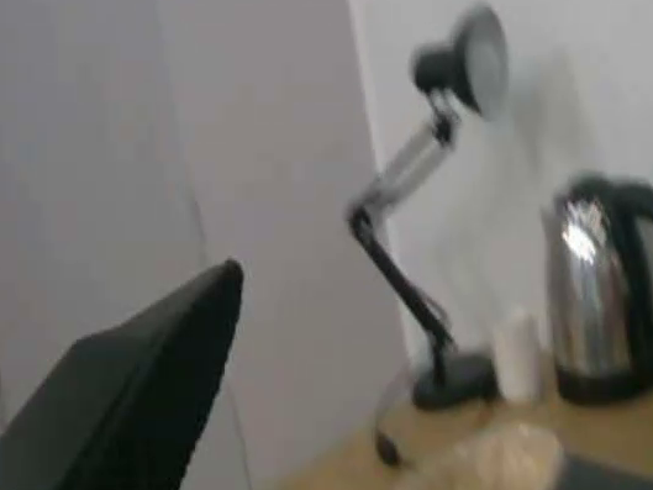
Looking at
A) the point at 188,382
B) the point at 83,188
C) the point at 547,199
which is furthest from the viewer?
the point at 83,188

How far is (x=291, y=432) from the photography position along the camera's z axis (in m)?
1.303

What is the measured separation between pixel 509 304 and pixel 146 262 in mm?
675

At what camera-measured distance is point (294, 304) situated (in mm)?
1279

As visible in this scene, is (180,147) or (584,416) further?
(180,147)

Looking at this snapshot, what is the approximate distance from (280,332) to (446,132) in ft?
1.808

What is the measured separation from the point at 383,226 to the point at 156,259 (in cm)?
46.4

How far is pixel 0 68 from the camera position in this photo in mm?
1088

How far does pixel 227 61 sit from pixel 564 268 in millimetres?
723

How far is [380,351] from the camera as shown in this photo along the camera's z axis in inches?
53.14

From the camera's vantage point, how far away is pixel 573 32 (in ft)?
2.749

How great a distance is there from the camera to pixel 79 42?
3.688 ft

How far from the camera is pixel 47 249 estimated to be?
1.129m

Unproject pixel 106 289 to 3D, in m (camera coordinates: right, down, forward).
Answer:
(-0.387, 0.059, 1.169)

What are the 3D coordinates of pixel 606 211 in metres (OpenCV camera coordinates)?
(0.374, -0.032, 0.753)

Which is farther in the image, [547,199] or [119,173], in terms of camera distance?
[119,173]

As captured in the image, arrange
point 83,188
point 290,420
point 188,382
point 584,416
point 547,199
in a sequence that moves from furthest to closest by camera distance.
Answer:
1. point 290,420
2. point 83,188
3. point 547,199
4. point 584,416
5. point 188,382

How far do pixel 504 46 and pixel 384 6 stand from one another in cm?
40.8

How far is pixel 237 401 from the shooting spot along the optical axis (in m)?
1.260

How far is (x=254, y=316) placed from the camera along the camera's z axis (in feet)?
4.127

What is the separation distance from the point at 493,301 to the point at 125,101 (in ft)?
2.392

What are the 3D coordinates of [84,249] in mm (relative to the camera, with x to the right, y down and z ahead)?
(-419, 5, 1149)

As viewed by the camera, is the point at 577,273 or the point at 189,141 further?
the point at 189,141
